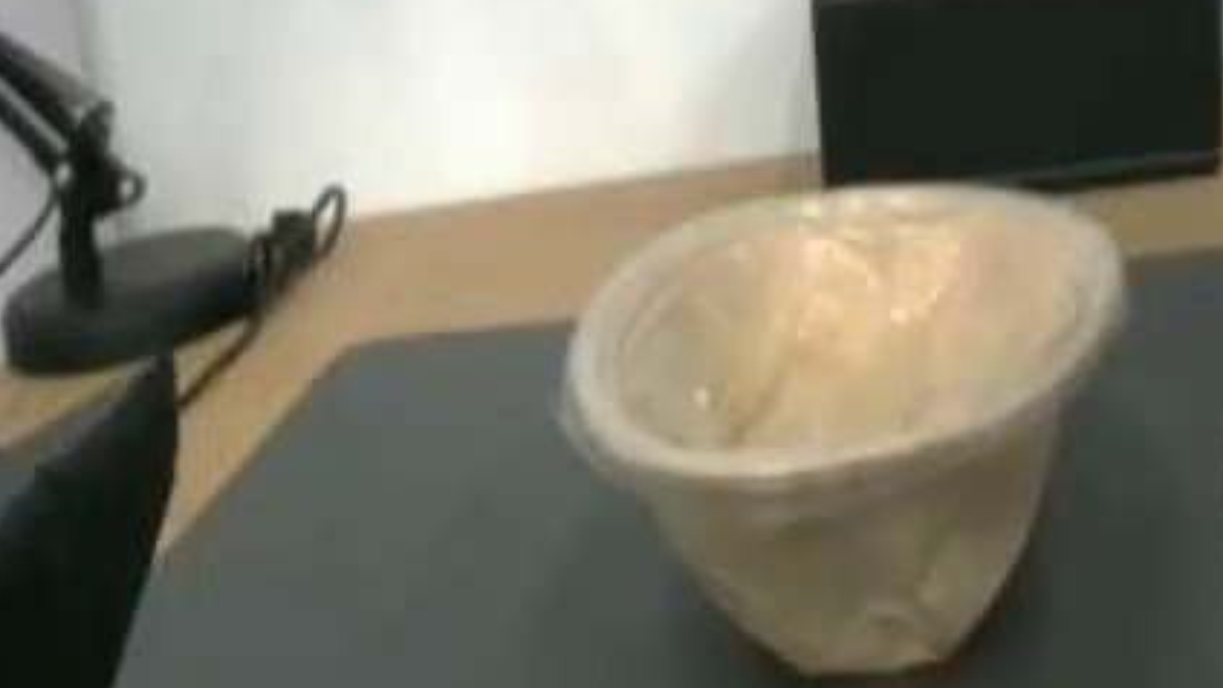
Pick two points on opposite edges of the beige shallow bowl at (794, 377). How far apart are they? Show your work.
Real span ≈ 13.2 cm
Edges: (600, 295), (1042, 482)
Apparent span = √((1042 - 600)² + (482 - 295)²) = 480 px
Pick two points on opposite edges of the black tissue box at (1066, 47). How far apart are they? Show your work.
Real span ≈ 19.5 cm
Edges: (815, 64), (1222, 37)
Apparent span = √((1222 - 815)² + (64 - 37)²) = 408 px
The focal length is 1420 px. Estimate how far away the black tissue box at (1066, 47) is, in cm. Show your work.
Depth = focal length · real span / apparent span = 1420 · 19.5 / 408 = 67.9 cm
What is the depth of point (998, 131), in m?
0.708
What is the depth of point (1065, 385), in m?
0.335
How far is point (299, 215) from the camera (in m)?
0.860
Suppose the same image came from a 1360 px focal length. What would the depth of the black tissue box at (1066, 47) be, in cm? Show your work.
Depth = focal length · real span / apparent span = 1360 · 19.5 / 408 = 65.0 cm
